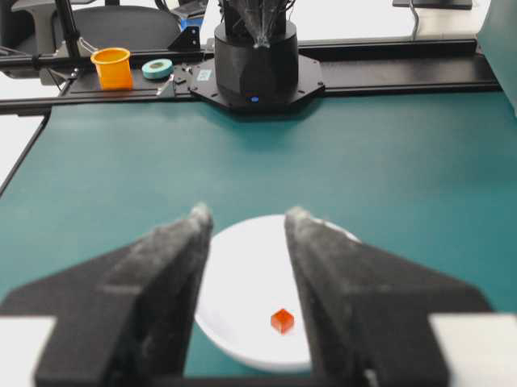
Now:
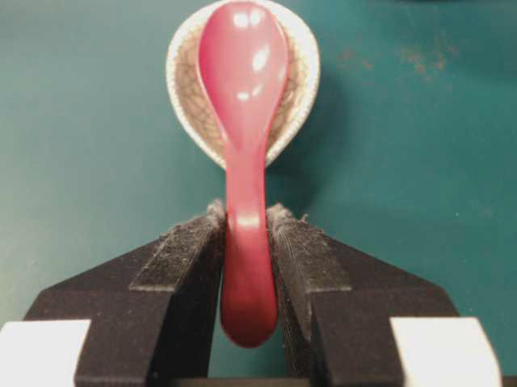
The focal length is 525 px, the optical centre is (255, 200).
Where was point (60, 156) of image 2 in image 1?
out of view
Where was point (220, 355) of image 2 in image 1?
out of view
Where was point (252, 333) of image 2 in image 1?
out of view
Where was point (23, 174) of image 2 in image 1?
out of view
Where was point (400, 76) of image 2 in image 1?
out of view
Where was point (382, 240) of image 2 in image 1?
out of view
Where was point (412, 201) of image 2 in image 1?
out of view
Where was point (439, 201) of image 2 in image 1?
out of view
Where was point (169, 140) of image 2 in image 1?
out of view
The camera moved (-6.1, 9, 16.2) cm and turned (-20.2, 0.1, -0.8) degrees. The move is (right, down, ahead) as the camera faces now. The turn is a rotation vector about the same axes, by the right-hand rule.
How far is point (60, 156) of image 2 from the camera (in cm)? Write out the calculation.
In image 1: out of view, so can't triangulate
Depth by eye ≈ 23.2 cm
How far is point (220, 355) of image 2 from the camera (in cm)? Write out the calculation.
In image 1: out of view, so can't triangulate
Depth by eye ≈ 18.5 cm
